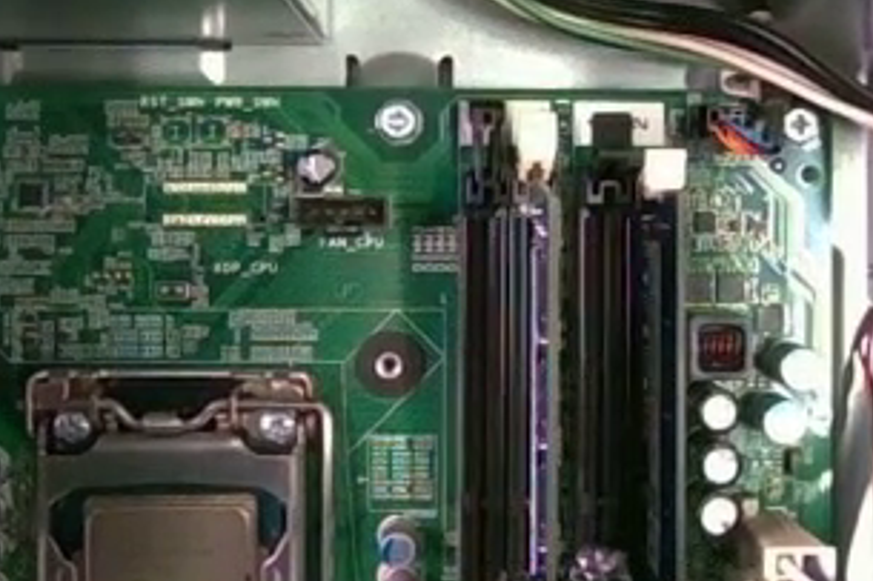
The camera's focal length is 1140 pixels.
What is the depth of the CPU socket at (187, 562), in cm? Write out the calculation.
Physical size ≈ 4.6 cm
Opposite edges: (38, 562), (304, 562)
Apparent size = 304 - 38 = 266 px
Distance from the camera = focal length · physical size / apparent size = 1140 · 4.6 / 266 = 19.7 cm
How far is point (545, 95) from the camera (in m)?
0.205
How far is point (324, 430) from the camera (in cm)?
20.1
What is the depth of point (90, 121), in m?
0.202
